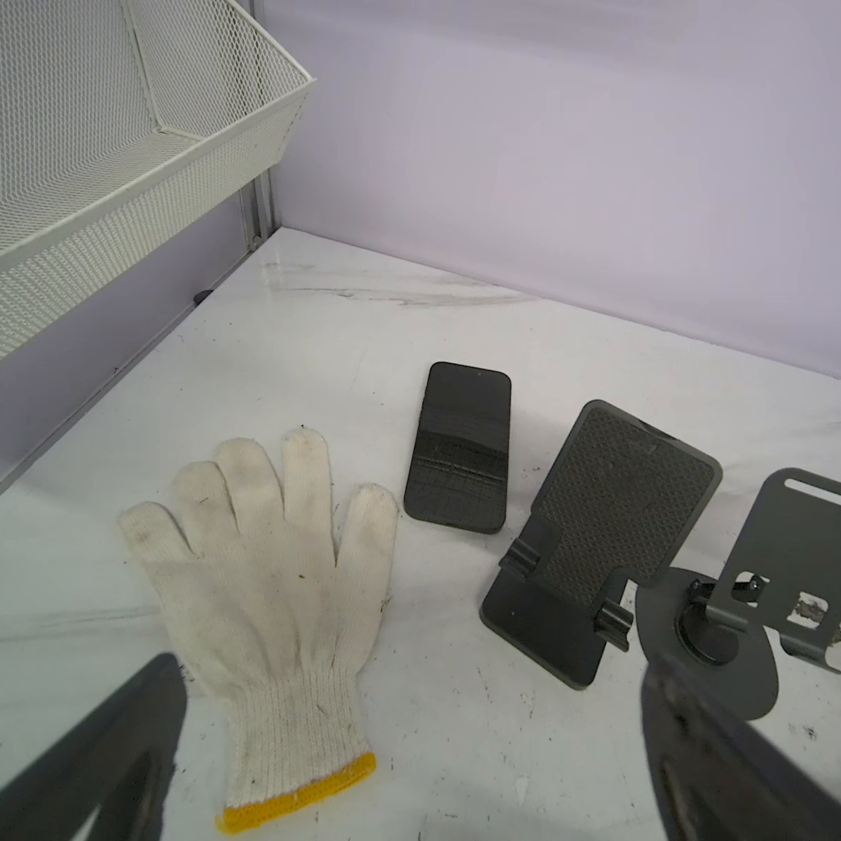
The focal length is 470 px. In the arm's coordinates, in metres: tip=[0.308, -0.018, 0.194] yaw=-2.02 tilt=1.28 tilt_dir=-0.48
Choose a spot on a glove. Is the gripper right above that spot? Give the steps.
Glove: pixel (272, 608)
Going straight down, the gripper lands at: (373, 828)
Offset right in the image ~ -0.064 m
Offset up in the image ~ 0.089 m
Image right, in the arm's axes = (cos(yaw), sin(yaw)) = (cos(-2.02), sin(-2.02)) = (-0.434, -0.901)
Image up, in the arm's axes = (-sin(yaw), cos(yaw)) = (0.901, -0.434)
Move = offset right * image right + offset up * image up = -0.064 * (-0.434, -0.901) + 0.089 * (0.901, -0.434) = (0.108, 0.019) m
New position = tip + move = (0.308, -0.018) + (0.108, 0.019) = (0.416, 0.001) m
Distance to move = sqrt(0.108**2 + 0.019**2) = 0.110 m
Lined up (within 0.02 m)? 0.110 >= 0.02, so no
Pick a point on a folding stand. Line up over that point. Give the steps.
Folding stand: pixel (628, 486)
Going straight down, the gripper lands at: (373, 828)
Offset right in the image ~ 0.115 m
Offset up in the image ~ 0.116 m
Image right, in the arm's axes = (cos(yaw), sin(yaw)) = (cos(-2.02), sin(-2.02)) = (-0.434, -0.901)
Image up, in the arm's axes = (-sin(yaw), cos(yaw)) = (0.901, -0.434)
Move = offset right * image right + offset up * image up = 0.115 * (-0.434, -0.901) + 0.116 * (0.901, -0.434) = (0.055, -0.154) m
New position = tip + move = (0.308, -0.018) + (0.055, -0.154) = (0.363, -0.172) m
Distance to move = sqrt(0.055**2 + (-0.154)**2) = 0.164 m
Lined up to begin with (within 0.02 m)? 0.164 >= 0.02, so no
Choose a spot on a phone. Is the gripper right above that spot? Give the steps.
Phone: pixel (455, 495)
Going straight down, the gripper lands at: (373, 828)
Offset right in the image ~ 0.045 m
Offset up in the image ~ 0.173 m
Image right, in the arm's axes = (cos(yaw), sin(yaw)) = (cos(-2.02), sin(-2.02)) = (-0.434, -0.901)
Image up, in the arm's axes = (-sin(yaw), cos(yaw)) = (0.901, -0.434)
Move = offset right * image right + offset up * image up = 0.045 * (-0.434, -0.901) + 0.173 * (0.901, -0.434) = (0.136, -0.116) m
New position = tip + move = (0.308, -0.018) + (0.136, -0.116) = (0.444, -0.134) m
Distance to move = sqrt(0.136**2 + (-0.116)**2) = 0.179 m
Lined up (within 0.02 m)? 0.179 >= 0.02, so no
